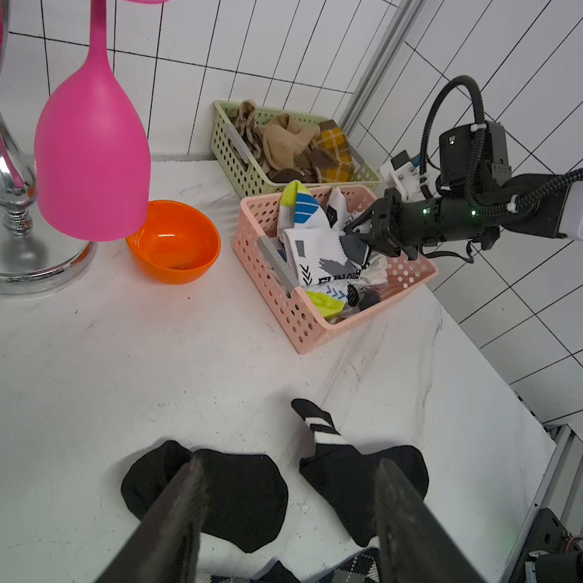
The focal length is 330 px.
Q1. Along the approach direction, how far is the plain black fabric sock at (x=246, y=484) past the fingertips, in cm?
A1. roughly 14.4 cm

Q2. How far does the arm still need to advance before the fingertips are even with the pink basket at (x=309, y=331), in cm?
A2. roughly 28.1 cm

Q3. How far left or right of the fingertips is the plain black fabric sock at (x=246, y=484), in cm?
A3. 3.0 cm to the left

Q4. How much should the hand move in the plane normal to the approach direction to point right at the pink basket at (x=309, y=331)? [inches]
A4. 1.6 in to the right and 5.7 in down

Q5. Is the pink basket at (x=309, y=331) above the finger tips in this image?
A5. yes

